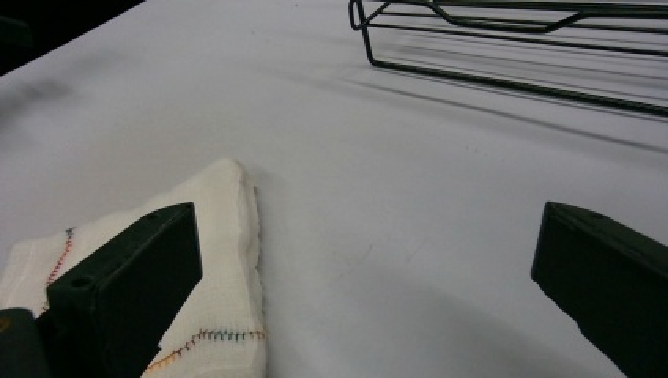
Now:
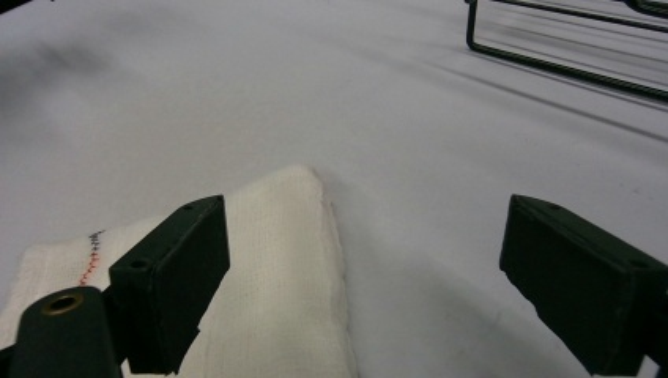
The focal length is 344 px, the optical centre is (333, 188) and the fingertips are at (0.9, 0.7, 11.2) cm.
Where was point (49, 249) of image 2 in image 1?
[33, 241]
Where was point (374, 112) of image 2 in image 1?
[295, 120]
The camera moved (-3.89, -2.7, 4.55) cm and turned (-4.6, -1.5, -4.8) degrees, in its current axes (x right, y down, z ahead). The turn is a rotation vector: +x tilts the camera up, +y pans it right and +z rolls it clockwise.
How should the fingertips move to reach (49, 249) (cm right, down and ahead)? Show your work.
Match in image 1: (33, 241)
Lens distortion: small
Corrected for the turn = (33, 241) rotated by (4.6, 1.5, 4.8) degrees = (48, 188)
Shift in y = 188 − 249 = -61 px
Pixels from centre = 188 − 188 = 0 px
Depth = (focal length × move down − pixels from centre × move ahead) / shift = (344 × (-2.7) − 0 × 4.55) / (-61) = (-928.8 − 0) / (-61) = -928.8 / (-61) = 15.2 cm
Right of the camera ≈ -12.7 cm
Down from the camera ≈ 2.7 cm
Offset = (right, down, depth) − fingertips = (-12.7, 2.7, 15.2) − (0.9, 0.7, 11.2) = (-13.6, 2.0, 4.0) cm
Between the fingers? no
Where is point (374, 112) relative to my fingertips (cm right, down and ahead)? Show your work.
Match in image 1: (295, 120)
Lens distortion: small
Corrected for the turn = (295, 120) rotated by (4.6, 1.5, 4.8) degrees = (311, 88)
Shift in x = 311 − 374 = -63 px
Pixels from centre = 311 − 333 = -22 px
Depth = (focal length × move right − pixels from centre × move ahead) / shift = (344 × (-3.89) − (-22) × 4.55) / (-63) = (-1338.16 − (-100.1)) / (-63) = -1238.06 / (-63) = 19.7 cm
Right of the camera = (x − centre x) × depth / focal length = (374 − 333) × 19.7 / 344 = 2.3 cm
Down from the camera = (y − centre y) × depth / focal length = (112 − 188) × 19.7 / 344 = -4.4 cm
Offset = (right, down, depth) − fingertips = (2.3, -4.4, 19.7) − (0.9, 0.7, 11.2) = (1.4, -5.1, 8.5) cm
Between the fingers? no
